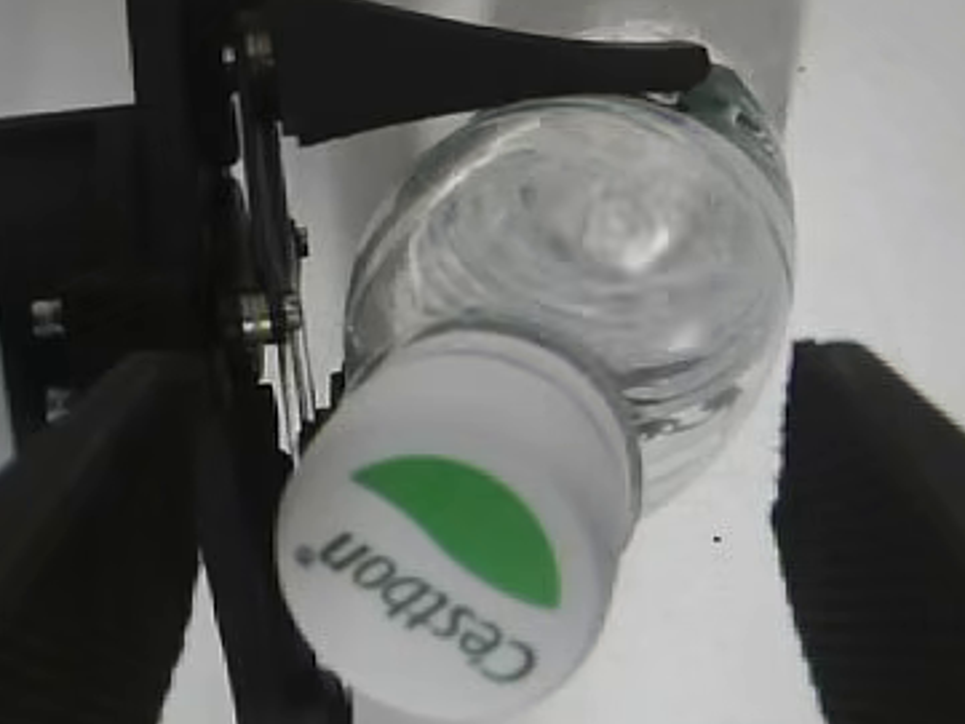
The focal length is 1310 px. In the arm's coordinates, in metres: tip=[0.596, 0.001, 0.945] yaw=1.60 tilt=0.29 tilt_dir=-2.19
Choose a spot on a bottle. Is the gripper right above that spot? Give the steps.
Bottle: at (570, 292)
Spot straight below the gripper: (490, 445)
Offset right in the image ≈ -0.001 m
Offset up in the image ≈ -0.004 m
Image right, in the arm's axes = (cos(yaw), sin(yaw)) = (cos(1.60), sin(1.60)) = (-0.029, 1.000)
Image up, in the arm's axes = (-sin(yaw), cos(yaw)) = (-1.000, -0.029)
Move = offset right × image right + offset up × image up = -0.001 × (-0.029, 1.000) + (-0.004) × (-1.000, -0.029) = (0.004, -0.001) m
Target = tip + move = (0.596, 0.001) + (0.004, -0.001) = (0.600, 0.000) m
Distance to move = √(0.004² + (-0.001)²) = 0.004 m
Lined up (within 0.02 m)? 0.004 < 0.02, so yes
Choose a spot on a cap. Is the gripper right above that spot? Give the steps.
Cap: at (458, 511)
Spot straight below the gripper: (490, 445)
Offset right in the image ≈ -0.001 m
Offset up in the image ≈ -0.003 m
Image right, in the arm's axes = (cos(yaw), sin(yaw)) = (cos(1.60), sin(1.60)) = (-0.029, 1.000)
Image up, in the arm's axes = (-sin(yaw), cos(yaw)) = (-1.000, -0.029)
Move = offset right × image right + offset up × image up = -0.001 × (-0.029, 1.000) + (-0.003) × (-1.000, -0.029) = (0.003, -0.001) m
Target = tip + move = (0.596, 0.001) + (0.003, -0.001) = (0.599, 0.000) m
Distance to move = √(0.003² + (-0.001)²) = 0.003 m
Lined up (within 0.02 m)? 0.003 < 0.02, so yes
